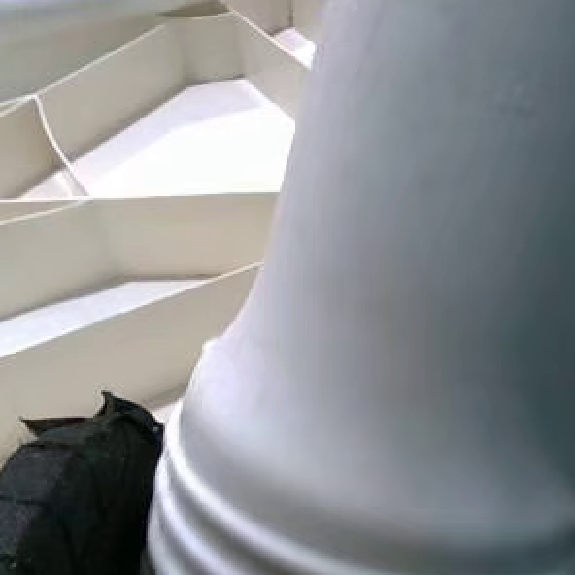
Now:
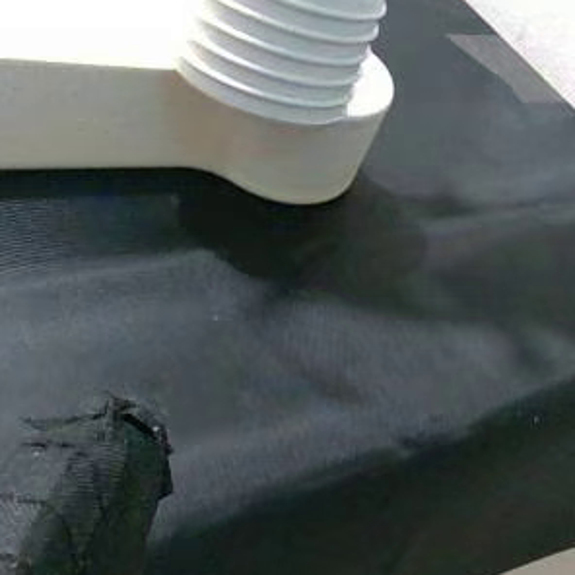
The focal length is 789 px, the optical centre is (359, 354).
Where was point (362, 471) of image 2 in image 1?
out of view
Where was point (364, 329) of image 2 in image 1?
out of view
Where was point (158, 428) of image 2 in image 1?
on the gripper
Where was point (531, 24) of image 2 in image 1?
out of view
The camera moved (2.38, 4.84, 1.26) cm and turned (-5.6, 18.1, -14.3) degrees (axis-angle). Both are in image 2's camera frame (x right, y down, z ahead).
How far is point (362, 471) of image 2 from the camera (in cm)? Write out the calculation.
Same point in image 1: out of view, so can't triangulate
Estimated depth ≈ 21.0 cm
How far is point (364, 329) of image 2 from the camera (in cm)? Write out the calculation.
Same point in image 1: out of view, so can't triangulate
Estimated depth ≈ 24.1 cm
